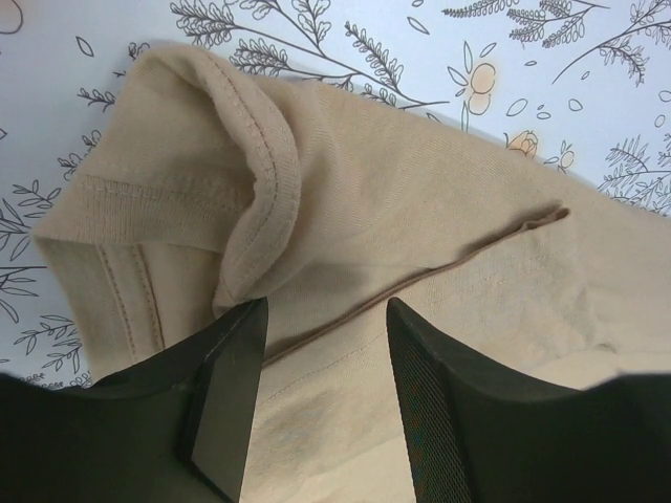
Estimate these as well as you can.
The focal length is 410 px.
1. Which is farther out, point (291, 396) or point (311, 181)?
Point (291, 396)
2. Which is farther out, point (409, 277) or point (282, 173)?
Point (409, 277)
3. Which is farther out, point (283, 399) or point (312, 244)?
Point (283, 399)
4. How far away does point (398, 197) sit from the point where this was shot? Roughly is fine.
0.15 m
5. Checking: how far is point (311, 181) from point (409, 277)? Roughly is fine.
0.07 m
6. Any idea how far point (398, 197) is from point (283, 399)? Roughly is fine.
0.09 m
